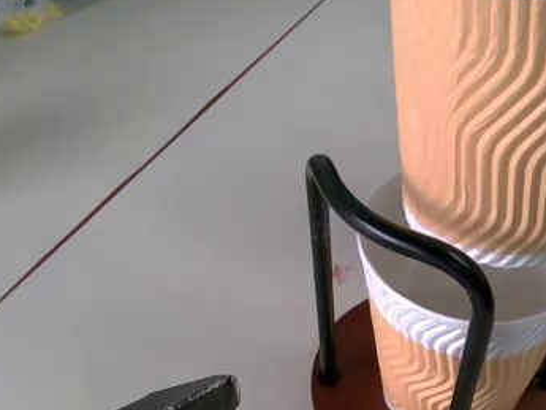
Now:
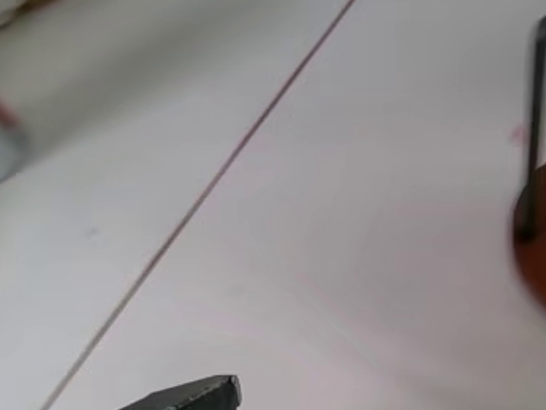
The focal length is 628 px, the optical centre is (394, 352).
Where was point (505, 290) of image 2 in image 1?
out of view
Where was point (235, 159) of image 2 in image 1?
[35, 274]
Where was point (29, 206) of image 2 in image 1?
out of view
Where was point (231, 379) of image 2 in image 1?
on the gripper
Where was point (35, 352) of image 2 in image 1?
out of view
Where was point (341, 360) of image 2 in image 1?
out of view
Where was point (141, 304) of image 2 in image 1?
out of view
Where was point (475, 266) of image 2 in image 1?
out of view
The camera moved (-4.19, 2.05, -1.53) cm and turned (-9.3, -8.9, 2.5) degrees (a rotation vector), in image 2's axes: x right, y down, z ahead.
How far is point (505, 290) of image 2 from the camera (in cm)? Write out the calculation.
Match in image 1: out of view, so can't triangulate
Depth ≈ 26.4 cm
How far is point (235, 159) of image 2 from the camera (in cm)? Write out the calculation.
Match in image 1: (35, 274)
Lens distortion: small
Corrected for the turn = (35, 274) rotated by (9.3, 8.9, -2.5) degrees = (141, 190)
Shift in x = 141 − 235 = -94 px
Pixels from centre = 141 − 394 = -253 px
Depth = (focal length × move right − pixels from centre × move ahead) / shift = (628 × (-4.19) − (-253) × (-1.53)) / (-94) = (-2631.32 − 387.09) / (-94) = -3018.41 / (-94) = 32.1 cm
